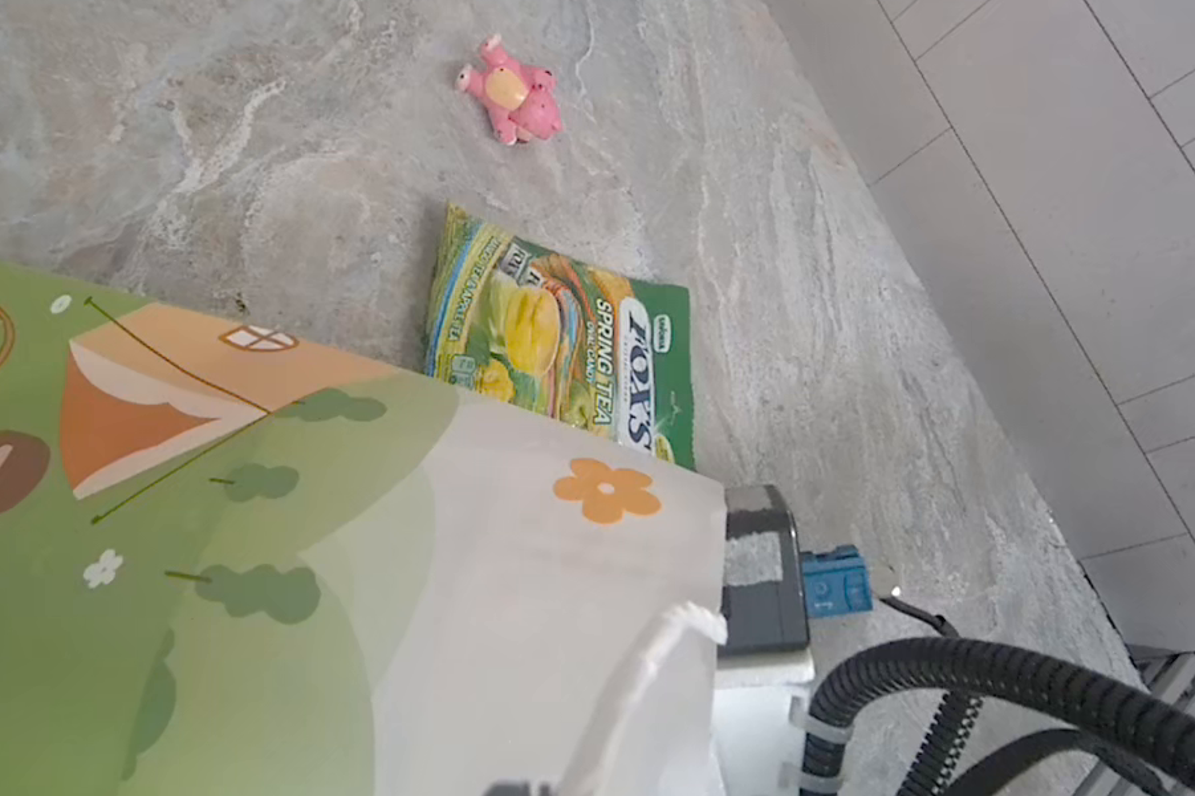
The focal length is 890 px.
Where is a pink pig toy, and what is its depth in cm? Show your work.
Pixel: (512, 92)
Edges: (480, 49), (551, 137)
Size in the image = √((551 − 480)² + (137 − 49)²) = 113 px
Physical size ≈ 6.8 cm
Distance from the camera = focal length × physical size / size in the image = 890 × 6.8 / 113 = 53.6 cm
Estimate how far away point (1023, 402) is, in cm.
71.6
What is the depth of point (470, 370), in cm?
45.6
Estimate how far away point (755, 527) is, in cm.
21.5
